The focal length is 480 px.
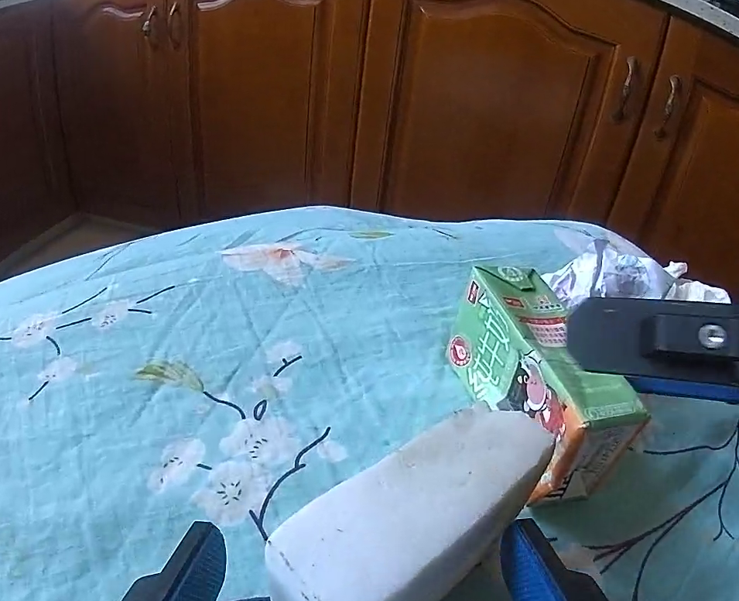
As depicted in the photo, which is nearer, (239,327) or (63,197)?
(239,327)

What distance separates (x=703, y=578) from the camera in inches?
5.55

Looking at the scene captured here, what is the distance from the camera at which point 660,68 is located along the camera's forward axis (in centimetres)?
57.8

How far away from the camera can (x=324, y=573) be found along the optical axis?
8.8 cm

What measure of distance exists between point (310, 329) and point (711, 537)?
21.5 cm

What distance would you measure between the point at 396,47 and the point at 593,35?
319 mm

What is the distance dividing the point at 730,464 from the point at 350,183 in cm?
82.7

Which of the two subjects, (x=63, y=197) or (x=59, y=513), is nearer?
(x=59, y=513)

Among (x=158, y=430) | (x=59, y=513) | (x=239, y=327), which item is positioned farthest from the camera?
(x=239, y=327)

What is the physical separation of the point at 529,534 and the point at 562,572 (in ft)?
0.053

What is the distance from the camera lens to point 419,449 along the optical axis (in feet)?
0.392

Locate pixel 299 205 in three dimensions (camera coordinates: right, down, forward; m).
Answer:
(-0.144, -0.201, 1.002)

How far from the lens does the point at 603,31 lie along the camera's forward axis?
1.937 feet

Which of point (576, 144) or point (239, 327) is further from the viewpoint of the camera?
point (576, 144)

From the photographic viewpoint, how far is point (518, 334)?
0.561ft

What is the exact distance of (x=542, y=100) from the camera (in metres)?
0.695

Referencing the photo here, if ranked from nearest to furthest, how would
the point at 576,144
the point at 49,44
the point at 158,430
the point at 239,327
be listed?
the point at 158,430
the point at 239,327
the point at 576,144
the point at 49,44

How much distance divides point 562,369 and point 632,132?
672 mm

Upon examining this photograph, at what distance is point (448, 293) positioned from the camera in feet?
0.893

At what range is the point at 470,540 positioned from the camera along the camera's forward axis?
0.102 m

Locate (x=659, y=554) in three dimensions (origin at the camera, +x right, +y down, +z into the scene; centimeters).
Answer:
(11.9, 9.5, 15.1)

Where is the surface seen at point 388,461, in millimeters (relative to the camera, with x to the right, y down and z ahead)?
(5, 39, 115)

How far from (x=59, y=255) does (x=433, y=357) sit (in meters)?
1.219
